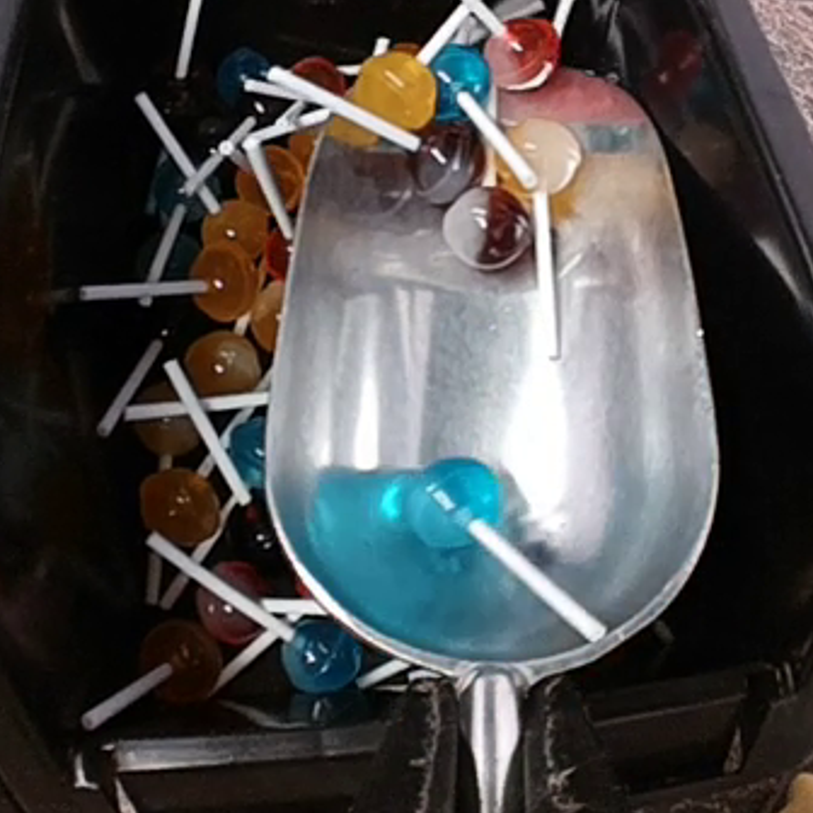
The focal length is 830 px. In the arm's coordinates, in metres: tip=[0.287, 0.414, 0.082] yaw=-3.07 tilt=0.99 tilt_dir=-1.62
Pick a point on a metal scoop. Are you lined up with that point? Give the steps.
Metal scoop: pixel (414, 361)
Where the gripper would land if lowered vertically: (425, 719)
Gap right in the picture: about -0.010 m
Gap up in the picture: about 0.049 m
Picture right, in the arm's axes = (cos(yaw), sin(yaw)) = (cos(-3.07), sin(-3.07)) = (-0.997, -0.072)
Picture up, in the arm's axes = (-sin(yaw), cos(yaw)) = (0.072, -0.997)
Move = gap right * picture right + gap up * picture up = -0.010 * (-0.997, -0.072) + 0.049 * (0.072, -0.997) = (0.013, -0.048) m
New position = tip + move = (0.287, 0.414) + (0.013, -0.048) = (0.300, 0.366) m
Distance to move = sqrt(0.013^2 + (-0.048)^2) = 0.050 m
Lined up (within 0.02 m)? 0.050 >= 0.02, so no
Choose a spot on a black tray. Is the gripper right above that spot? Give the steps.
Black tray: pixel (10, 538)
Where the gripper would land if lowered vertically: (425, 719)
Gap right in the picture: about -0.060 m
Gap up in the picture: about 0.015 m
Picture right, in the arm's axes = (cos(yaw), sin(yaw)) = (cos(-3.07), sin(-3.07)) = (-0.997, -0.072)
Picture up, in the arm's axes = (-sin(yaw), cos(yaw)) = (0.072, -0.997)
Move = gap right * picture right + gap up * picture up = -0.060 * (-0.997, -0.072) + 0.015 * (0.072, -0.997) = (0.061, -0.011) m
New position = tip + move = (0.287, 0.414) + (0.061, -0.011) = (0.348, 0.403) m
Distance to move = sqrt(0.061^2 + (-0.011)^2) = 0.062 m
Lined up (within 0.02 m)? 0.062 >= 0.02, so no
